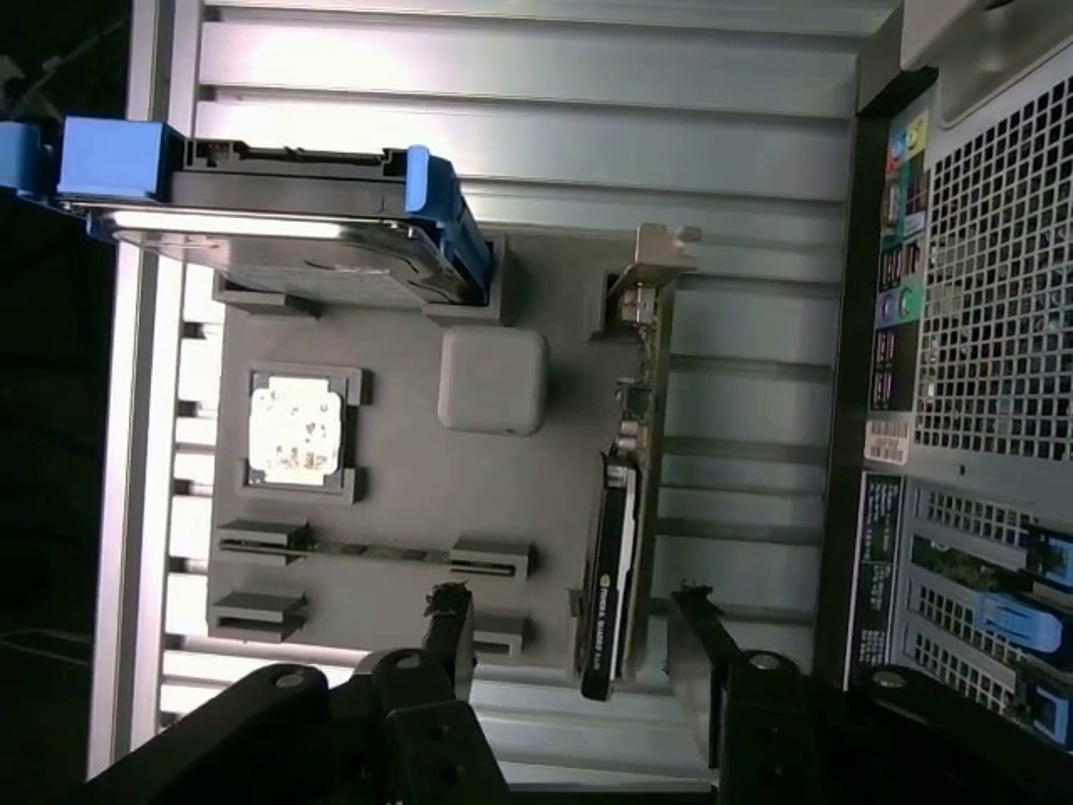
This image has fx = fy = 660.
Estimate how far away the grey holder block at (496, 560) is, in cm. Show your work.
Physical size ≈ 3.6 cm
Opposite edges: (449, 555), (529, 564)
Apparent size = √((529 - 449)² + (564 - 555)²) = 81 px
Depth = focal length · physical size / apparent size = 660 · 3.6 / 81 = 29.3 cm
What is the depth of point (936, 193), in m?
0.253
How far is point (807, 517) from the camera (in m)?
0.314
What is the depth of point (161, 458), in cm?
33.0
